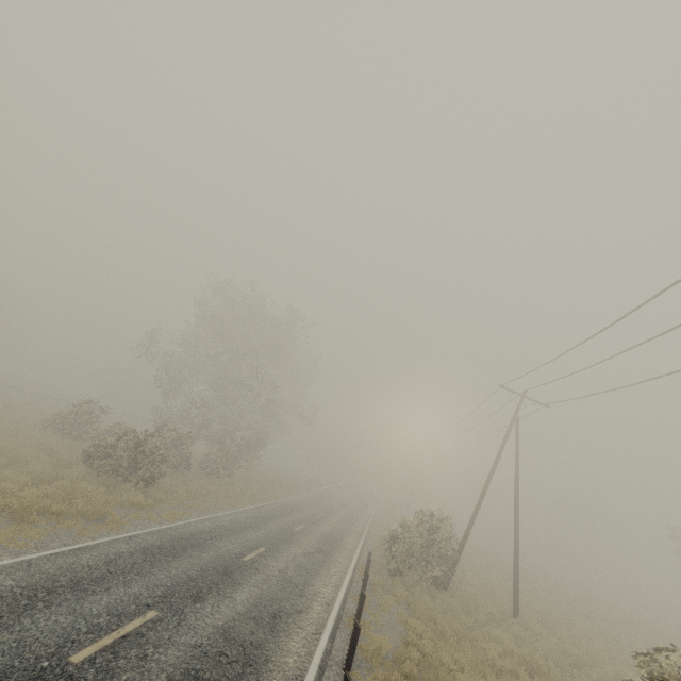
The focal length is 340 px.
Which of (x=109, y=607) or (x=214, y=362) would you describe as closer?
(x=109, y=607)

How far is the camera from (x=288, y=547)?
620 inches

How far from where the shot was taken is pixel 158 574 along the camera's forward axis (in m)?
9.34

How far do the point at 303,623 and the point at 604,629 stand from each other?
2200 centimetres

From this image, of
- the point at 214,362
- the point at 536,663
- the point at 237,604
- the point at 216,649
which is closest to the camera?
the point at 216,649

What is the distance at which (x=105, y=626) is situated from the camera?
262 inches

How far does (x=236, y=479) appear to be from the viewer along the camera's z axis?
30.6 m

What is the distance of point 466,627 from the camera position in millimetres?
14180

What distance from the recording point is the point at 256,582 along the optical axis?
1091 cm

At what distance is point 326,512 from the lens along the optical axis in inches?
1148

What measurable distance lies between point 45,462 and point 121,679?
1508 centimetres

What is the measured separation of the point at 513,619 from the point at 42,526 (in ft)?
65.3

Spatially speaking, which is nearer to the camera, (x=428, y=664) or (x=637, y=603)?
(x=428, y=664)

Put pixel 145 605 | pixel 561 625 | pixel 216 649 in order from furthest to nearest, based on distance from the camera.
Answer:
pixel 561 625, pixel 145 605, pixel 216 649

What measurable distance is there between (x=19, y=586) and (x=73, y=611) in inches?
54.3

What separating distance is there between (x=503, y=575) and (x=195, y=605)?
27.8 meters

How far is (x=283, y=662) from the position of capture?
7547 millimetres

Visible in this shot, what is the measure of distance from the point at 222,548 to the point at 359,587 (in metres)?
6.07

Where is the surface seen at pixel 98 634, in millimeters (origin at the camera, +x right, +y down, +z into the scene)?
(-4527, 5502, 6367)

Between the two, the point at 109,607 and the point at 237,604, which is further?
the point at 237,604

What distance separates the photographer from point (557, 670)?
12531mm
